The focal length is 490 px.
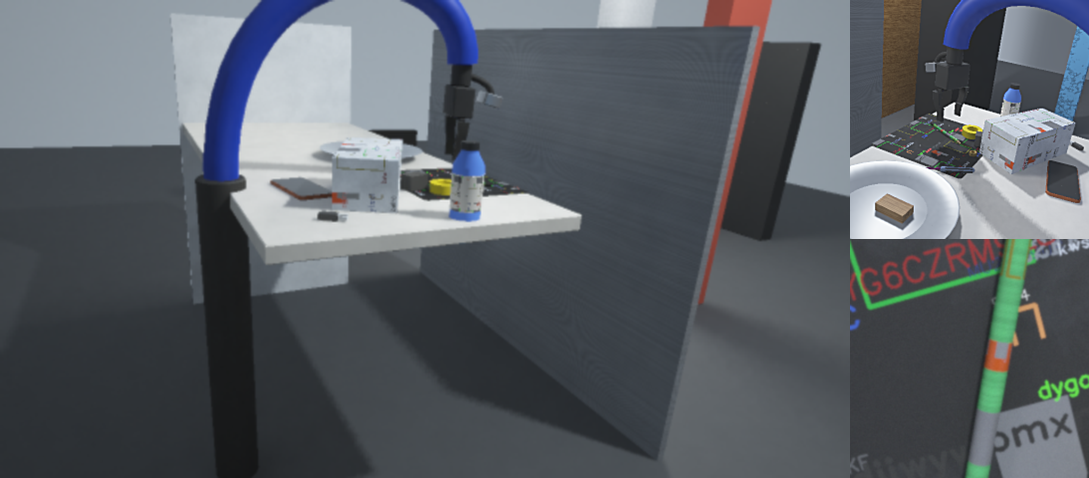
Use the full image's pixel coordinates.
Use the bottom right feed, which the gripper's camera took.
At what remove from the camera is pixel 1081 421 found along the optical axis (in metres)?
0.171

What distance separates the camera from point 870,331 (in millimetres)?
167

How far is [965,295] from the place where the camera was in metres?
0.163

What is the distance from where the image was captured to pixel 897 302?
0.538ft

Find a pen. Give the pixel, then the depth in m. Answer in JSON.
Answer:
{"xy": [997, 362], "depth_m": 0.159}

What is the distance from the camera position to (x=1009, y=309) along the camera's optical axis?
156 millimetres

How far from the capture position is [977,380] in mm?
169

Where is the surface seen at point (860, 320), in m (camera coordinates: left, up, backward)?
(0.036, 0.013, -0.166)

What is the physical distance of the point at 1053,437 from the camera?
173 mm

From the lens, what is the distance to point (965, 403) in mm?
171
